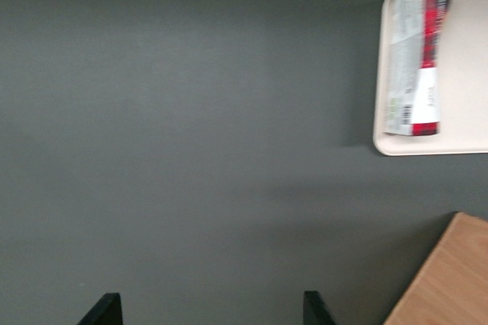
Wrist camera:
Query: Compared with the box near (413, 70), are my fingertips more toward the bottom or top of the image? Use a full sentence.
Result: The fingertips are closer to the bottom edge than the box near (413, 70).
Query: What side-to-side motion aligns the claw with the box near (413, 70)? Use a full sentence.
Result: The left/right displacement of the box near (413, 70) relative to the tool tip is 27.1 cm to the right.
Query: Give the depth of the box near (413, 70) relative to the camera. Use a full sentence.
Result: The depth at the box near (413, 70) is 44.0 cm.
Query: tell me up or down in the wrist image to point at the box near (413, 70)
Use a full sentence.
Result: To be aimed dead at the box near (413, 70), I should move in my camera view up.
